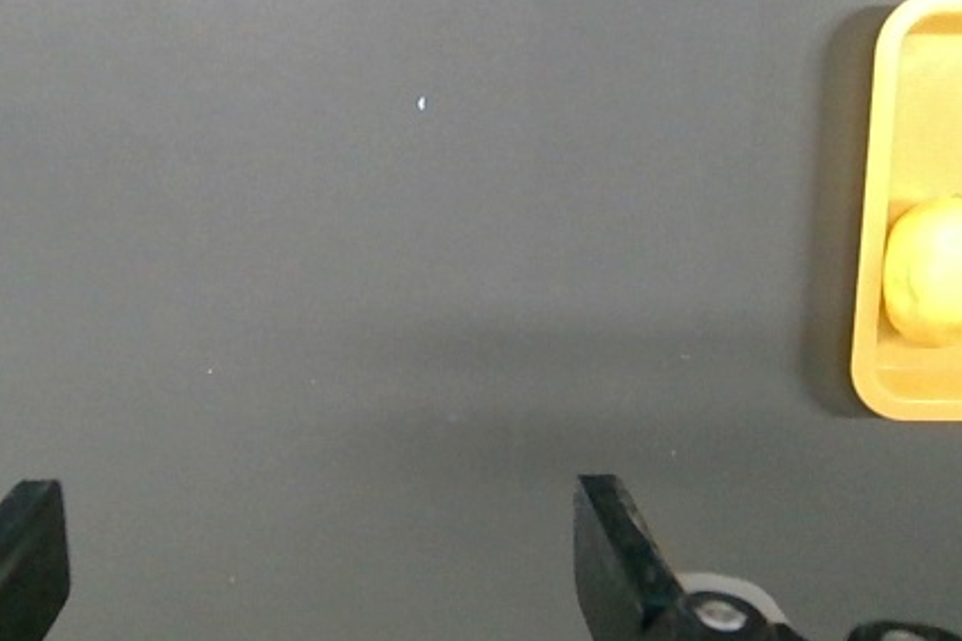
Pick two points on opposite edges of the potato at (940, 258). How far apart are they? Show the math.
Actual size ≈ 8.9 cm
Edges: (940, 199), (940, 345)
Apparent size = 345 − 199 = 146 px
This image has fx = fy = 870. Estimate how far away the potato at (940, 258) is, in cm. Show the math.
Depth = focal length × actual size ÷ apparent size = 870 × 8.9 ÷ 146 = 53.0 cm
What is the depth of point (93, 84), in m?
0.55
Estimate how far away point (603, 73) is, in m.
0.55
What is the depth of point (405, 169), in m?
0.55
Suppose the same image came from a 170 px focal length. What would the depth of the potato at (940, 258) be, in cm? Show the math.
Depth = focal length × actual size ÷ apparent size = 170 × 8.9 ÷ 146 = 10.4 cm
